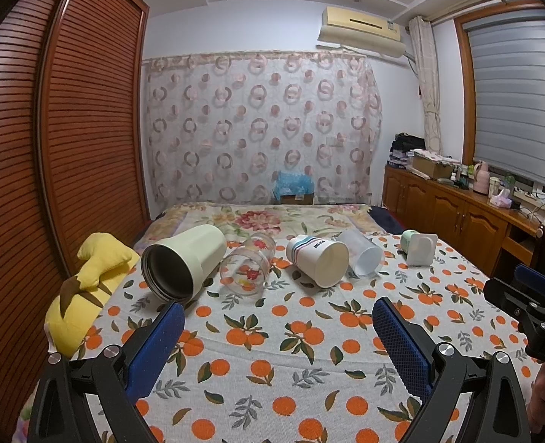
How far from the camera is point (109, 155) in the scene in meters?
0.89

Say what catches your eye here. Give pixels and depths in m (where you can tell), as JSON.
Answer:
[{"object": "yellow pillow", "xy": [85, 285], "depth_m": 0.402}, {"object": "striped paper cup", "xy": [319, 260], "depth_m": 0.314}, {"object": "clear printed glass", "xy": [247, 268]}, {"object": "orange-print bedspread", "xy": [279, 357], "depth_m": 0.219}, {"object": "frosted plastic cup", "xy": [361, 256], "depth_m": 0.347}, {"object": "floral quilt", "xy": [272, 223], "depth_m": 1.317}]

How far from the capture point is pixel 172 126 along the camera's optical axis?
199.0 cm

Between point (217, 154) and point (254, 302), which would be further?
point (217, 154)

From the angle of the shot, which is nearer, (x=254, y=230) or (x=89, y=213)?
(x=89, y=213)

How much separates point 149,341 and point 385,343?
0.338 ft

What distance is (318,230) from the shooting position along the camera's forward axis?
4.008 feet

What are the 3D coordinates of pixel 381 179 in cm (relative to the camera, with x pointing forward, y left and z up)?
(229.8, -116.0, 46.5)

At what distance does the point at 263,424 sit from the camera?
0.475 feet

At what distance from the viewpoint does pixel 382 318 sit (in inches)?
3.76

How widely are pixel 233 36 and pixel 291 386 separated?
2.54 metres

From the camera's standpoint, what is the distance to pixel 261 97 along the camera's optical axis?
1978 millimetres

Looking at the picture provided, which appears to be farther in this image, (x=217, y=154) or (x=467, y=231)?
(x=217, y=154)

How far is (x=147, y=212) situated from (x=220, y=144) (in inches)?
41.20

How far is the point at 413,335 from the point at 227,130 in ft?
7.34

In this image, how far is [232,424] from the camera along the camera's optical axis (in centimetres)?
14.2

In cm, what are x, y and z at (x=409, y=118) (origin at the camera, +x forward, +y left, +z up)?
(205.8, -147.9, 115.5)

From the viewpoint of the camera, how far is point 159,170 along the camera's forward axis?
2.12m
